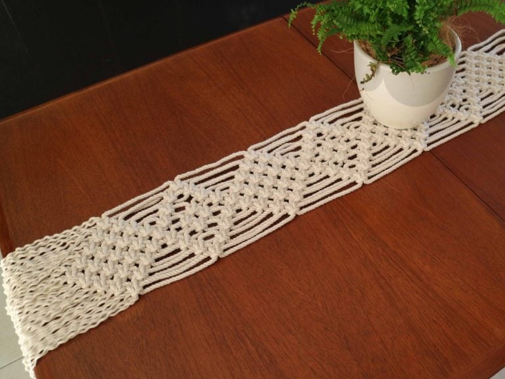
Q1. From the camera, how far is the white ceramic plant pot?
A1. 116.3 cm

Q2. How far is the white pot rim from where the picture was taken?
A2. 113.4 cm

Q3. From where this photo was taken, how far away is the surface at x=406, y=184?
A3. 118.5 cm

